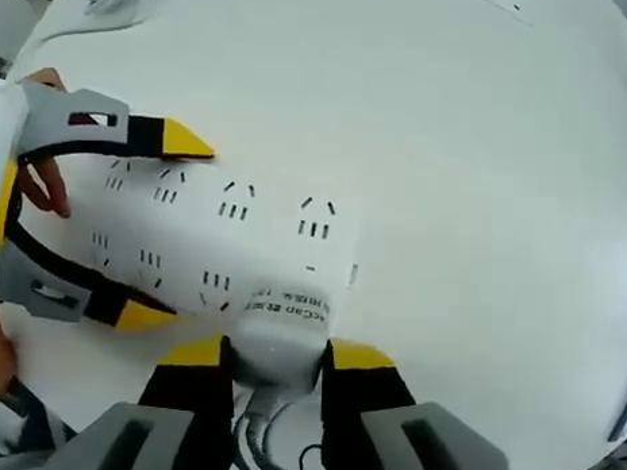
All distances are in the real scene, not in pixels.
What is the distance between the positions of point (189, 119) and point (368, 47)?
6.07 inches

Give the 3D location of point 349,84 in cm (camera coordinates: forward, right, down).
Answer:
(19.0, 2.9, -11.1)

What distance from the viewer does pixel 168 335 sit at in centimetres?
18.2

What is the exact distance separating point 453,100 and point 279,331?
208 mm

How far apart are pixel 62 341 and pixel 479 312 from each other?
0.363 m

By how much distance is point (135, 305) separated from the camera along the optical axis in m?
0.140

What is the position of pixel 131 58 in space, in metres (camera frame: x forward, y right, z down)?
(0.192, -0.169, -0.169)

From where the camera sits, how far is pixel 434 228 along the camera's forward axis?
0.185 m

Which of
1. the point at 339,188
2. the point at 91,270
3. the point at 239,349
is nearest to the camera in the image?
the point at 239,349

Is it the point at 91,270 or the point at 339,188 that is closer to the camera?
the point at 91,270

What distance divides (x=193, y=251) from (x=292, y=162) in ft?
0.286

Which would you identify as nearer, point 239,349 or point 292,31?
point 239,349

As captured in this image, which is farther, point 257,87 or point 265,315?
point 257,87

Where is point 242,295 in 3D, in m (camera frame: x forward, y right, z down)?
(0.155, -0.039, 0.034)

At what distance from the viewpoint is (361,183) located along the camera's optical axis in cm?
18.7

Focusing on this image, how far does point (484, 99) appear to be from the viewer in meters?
0.190

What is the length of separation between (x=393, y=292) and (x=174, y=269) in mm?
140

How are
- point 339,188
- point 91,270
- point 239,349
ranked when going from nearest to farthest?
1. point 239,349
2. point 91,270
3. point 339,188

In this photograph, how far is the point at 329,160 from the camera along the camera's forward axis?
18.7 centimetres

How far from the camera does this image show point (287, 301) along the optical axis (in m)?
0.120

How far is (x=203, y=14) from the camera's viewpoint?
7.64 inches

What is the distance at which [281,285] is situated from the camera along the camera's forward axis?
152 millimetres

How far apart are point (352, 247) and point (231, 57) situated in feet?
0.577
